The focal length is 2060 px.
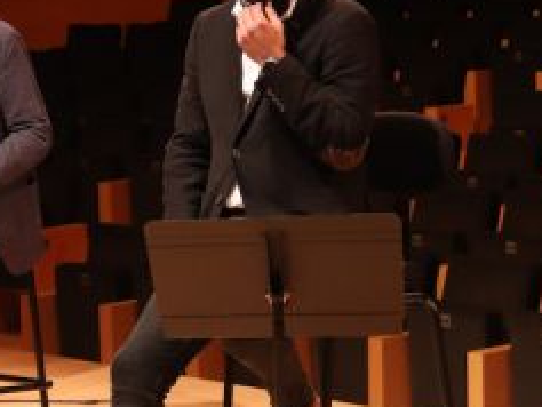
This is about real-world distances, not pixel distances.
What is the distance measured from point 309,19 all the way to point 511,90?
3657 mm

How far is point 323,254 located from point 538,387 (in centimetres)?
206

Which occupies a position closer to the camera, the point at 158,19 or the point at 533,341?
the point at 533,341

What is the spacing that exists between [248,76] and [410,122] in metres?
0.38

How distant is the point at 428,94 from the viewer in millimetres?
7567

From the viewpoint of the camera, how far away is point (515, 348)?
4.93 metres

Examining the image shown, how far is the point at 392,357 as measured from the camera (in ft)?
17.2

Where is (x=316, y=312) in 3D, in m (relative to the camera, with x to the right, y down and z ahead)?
(0.07, 0.16, 2.97)

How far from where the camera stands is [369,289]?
294 centimetres

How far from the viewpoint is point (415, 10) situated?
28.5 feet

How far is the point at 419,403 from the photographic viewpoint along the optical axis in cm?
521

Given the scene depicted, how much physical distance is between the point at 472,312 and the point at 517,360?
0.22 m

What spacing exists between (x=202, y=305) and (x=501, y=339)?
2215 mm

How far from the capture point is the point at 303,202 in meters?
3.42

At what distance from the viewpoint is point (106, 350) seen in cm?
581

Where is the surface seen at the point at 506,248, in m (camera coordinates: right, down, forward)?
(0.62, 0.12, 5.48)

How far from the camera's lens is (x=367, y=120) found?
340cm

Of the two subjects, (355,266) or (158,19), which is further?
(158,19)

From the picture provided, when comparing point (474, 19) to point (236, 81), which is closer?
point (236, 81)

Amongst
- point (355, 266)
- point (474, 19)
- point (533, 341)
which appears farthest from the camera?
point (474, 19)

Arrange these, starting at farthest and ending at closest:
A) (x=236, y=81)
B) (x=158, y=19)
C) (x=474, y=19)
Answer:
(x=158, y=19)
(x=474, y=19)
(x=236, y=81)

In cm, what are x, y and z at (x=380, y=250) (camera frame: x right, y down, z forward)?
(15, 7, 291)

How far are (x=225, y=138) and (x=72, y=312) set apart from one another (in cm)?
254
